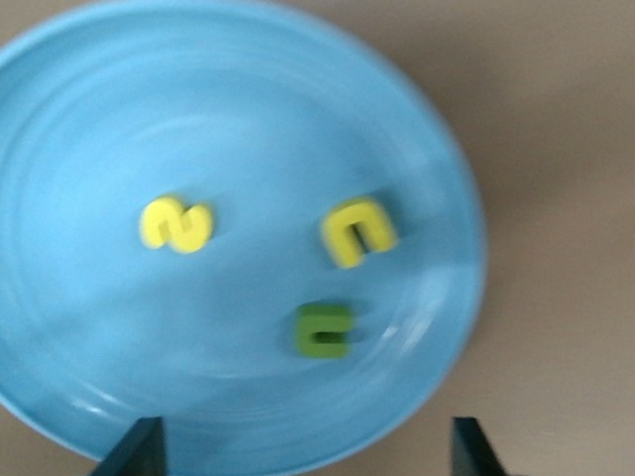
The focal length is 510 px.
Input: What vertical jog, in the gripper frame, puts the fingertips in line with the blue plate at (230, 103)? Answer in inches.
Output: Move 4in up.
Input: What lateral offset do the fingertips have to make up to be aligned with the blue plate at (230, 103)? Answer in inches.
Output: About 1in left, I think.
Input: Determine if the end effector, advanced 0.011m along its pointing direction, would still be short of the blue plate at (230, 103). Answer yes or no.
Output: yes
